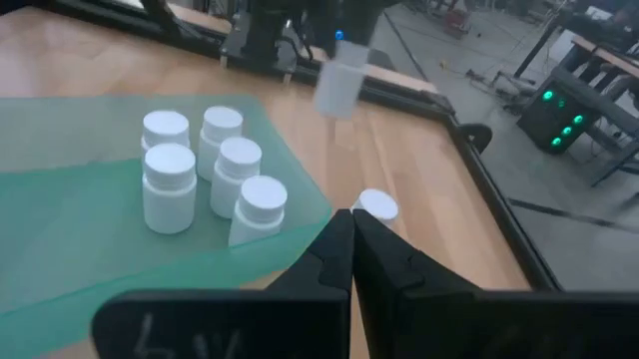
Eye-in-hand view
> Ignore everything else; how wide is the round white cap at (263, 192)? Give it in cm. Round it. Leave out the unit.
3
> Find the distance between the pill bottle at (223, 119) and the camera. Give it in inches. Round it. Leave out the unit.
12
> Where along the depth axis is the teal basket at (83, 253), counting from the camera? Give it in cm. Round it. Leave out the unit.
25
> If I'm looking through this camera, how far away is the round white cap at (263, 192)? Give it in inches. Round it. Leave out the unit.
10
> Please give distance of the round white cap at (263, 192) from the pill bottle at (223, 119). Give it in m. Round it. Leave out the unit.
0.10
